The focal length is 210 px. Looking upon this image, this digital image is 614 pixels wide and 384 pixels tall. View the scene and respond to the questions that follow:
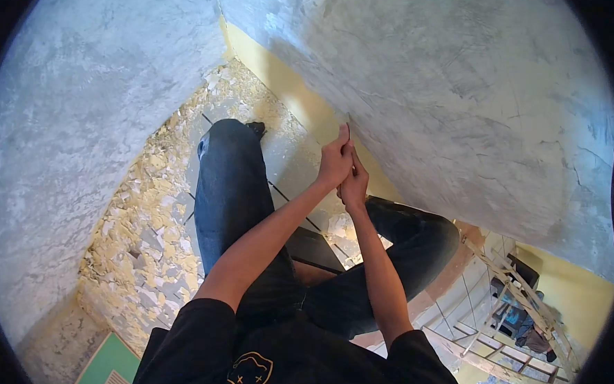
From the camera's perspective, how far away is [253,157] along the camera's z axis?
1.101 feet

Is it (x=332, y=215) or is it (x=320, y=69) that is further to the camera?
(x=332, y=215)

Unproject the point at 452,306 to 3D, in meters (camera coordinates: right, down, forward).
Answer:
(1.067, 0.822, 1.115)

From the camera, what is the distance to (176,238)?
0.82m

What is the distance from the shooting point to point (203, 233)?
338mm

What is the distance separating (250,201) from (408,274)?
0.39 metres

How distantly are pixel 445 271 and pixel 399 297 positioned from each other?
1001mm

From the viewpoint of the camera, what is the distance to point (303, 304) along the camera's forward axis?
42.2 cm

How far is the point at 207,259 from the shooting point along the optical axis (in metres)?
0.35

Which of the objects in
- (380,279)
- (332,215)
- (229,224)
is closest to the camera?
(229,224)

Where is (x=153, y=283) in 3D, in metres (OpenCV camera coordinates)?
(-0.801, 0.475, 0.819)

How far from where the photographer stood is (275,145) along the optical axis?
2.790ft

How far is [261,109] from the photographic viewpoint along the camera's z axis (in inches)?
32.27

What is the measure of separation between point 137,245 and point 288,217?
3.079 feet

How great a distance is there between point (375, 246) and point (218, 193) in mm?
319

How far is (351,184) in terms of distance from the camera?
44.7cm

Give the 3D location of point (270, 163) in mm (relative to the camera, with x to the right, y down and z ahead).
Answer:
(-150, -117, 857)

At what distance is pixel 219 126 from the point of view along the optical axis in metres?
0.32

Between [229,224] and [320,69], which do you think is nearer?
[229,224]

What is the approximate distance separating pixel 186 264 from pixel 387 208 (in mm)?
900

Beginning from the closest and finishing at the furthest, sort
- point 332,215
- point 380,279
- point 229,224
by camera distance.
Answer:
point 229,224, point 380,279, point 332,215

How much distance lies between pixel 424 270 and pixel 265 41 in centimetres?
68.4
